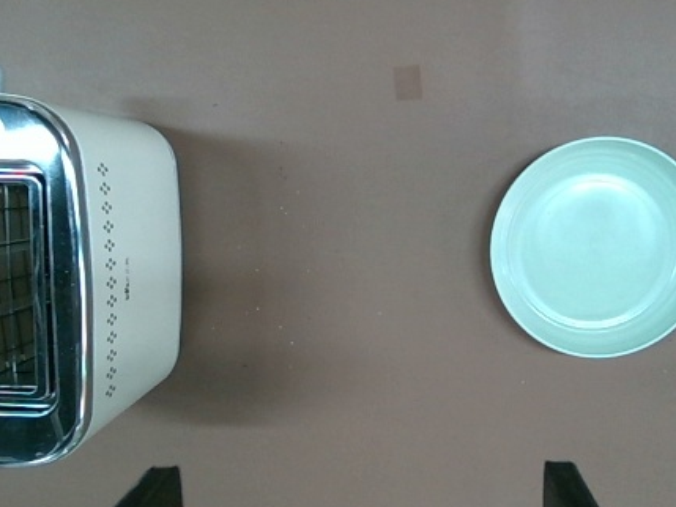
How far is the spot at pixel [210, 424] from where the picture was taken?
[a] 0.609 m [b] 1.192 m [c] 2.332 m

[a] 0.609 m

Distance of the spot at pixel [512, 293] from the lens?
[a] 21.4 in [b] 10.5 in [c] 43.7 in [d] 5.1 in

[a] 21.4 in

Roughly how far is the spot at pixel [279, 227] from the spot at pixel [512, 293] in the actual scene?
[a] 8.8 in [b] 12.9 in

[a] 8.8 in

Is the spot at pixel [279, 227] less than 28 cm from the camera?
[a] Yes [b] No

[b] No

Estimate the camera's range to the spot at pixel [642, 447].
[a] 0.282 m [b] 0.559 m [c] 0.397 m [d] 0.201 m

[b] 0.559 m

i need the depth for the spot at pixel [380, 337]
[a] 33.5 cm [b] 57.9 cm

[b] 57.9 cm

